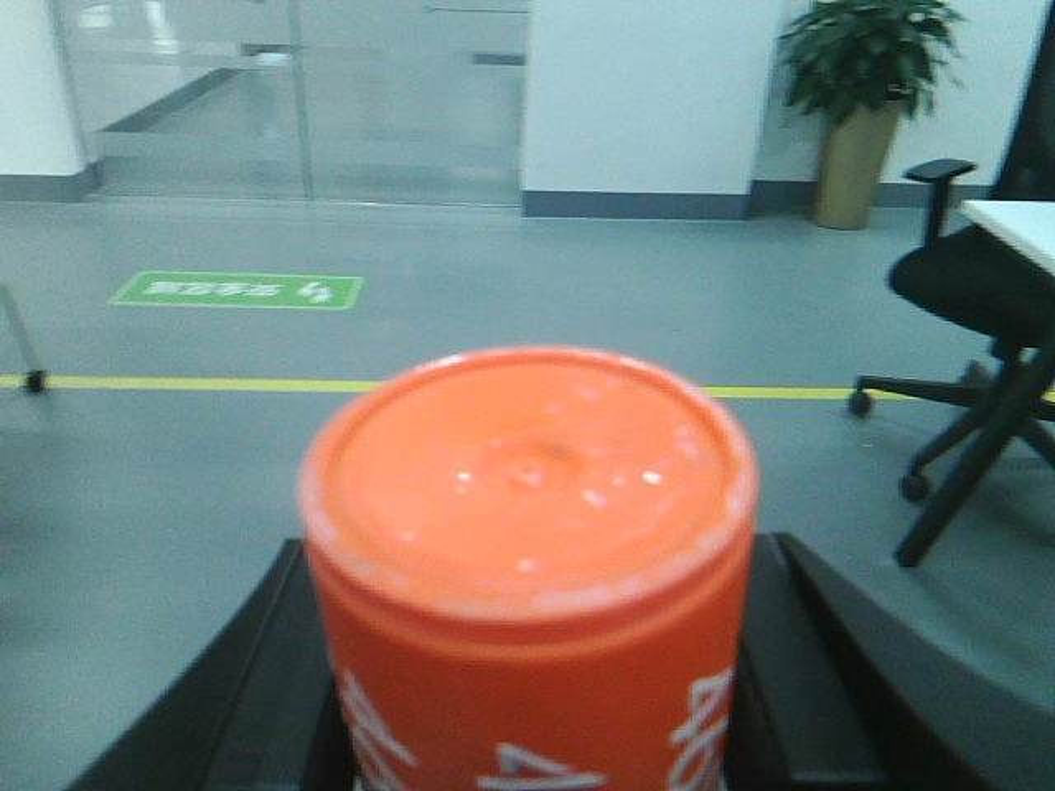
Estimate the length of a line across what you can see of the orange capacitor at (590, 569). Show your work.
Real size ≈ 4.1 cm
Edges: (310, 569), (749, 569)
Size in the image = 749 − 310 = 439 px
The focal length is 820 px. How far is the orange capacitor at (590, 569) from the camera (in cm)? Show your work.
Depth = focal length × real size / size in the image = 820 × 4.1 / 439 = 7.7 cm
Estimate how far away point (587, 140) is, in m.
3.289
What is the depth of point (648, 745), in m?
0.071
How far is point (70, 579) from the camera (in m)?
1.499
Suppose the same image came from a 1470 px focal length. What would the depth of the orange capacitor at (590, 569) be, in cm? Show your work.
Depth = focal length × real size / size in the image = 1470 × 4.1 / 439 = 13.7 cm
